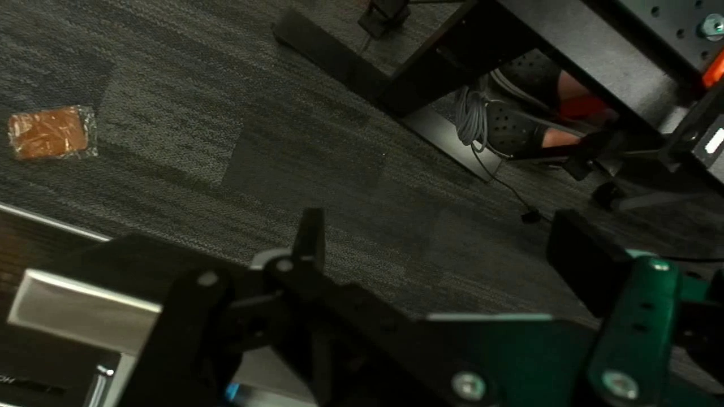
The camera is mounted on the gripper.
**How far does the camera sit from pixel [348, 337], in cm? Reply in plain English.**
Pixel [348, 337] sits 8.5 centimetres from the camera.

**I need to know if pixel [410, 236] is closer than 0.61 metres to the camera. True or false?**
False.

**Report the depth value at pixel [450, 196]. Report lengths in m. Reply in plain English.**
The depth of pixel [450, 196] is 1.248 metres.

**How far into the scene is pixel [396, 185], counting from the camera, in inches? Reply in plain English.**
Pixel [396, 185] has a depth from the camera of 48.2 inches.

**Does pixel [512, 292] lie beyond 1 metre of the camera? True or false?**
True.

